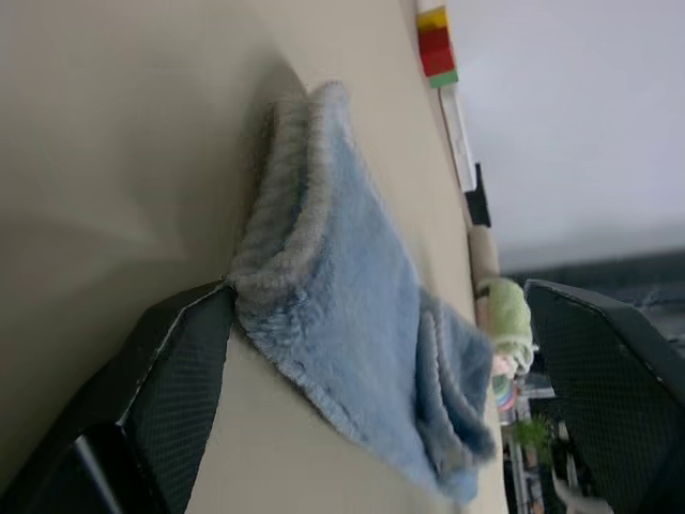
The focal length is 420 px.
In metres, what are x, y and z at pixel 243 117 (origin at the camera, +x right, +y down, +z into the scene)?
(-0.026, -0.037, 0.111)

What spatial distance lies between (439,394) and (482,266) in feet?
1.797

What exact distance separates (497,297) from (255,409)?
64.9cm

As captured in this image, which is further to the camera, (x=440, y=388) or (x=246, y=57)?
(x=440, y=388)

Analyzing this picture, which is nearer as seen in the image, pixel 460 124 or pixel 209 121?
pixel 209 121

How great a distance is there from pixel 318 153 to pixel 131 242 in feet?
0.176

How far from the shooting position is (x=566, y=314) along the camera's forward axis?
0.083 metres

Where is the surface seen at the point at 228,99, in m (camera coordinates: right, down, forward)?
(-0.029, -0.041, 0.107)

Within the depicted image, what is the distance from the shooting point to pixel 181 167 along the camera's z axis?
0.295ft

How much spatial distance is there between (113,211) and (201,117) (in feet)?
0.111

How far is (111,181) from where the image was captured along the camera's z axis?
7.5 cm

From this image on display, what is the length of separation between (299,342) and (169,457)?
40 mm

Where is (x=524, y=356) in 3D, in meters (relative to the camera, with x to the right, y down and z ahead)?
(0.292, 0.154, 0.666)

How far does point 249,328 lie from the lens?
94mm

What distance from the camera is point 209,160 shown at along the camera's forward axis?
97 mm

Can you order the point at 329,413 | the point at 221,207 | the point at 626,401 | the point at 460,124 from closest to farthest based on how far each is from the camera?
1. the point at 626,401
2. the point at 221,207
3. the point at 329,413
4. the point at 460,124

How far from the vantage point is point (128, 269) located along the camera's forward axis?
7.6 centimetres

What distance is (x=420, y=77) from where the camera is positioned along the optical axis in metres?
0.496

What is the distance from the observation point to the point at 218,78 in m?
0.104

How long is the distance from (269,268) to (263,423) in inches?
1.48

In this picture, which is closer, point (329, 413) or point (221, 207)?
point (221, 207)

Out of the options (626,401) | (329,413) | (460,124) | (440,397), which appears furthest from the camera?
(460,124)

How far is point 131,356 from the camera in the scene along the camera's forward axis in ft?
0.202
